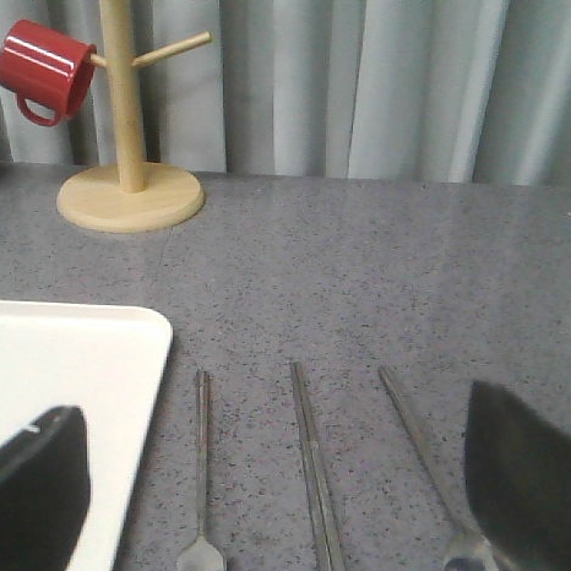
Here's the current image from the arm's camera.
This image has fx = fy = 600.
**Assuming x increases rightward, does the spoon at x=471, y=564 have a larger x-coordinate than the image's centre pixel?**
Yes.

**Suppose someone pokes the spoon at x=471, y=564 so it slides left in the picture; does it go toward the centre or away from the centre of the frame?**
Toward the centre.

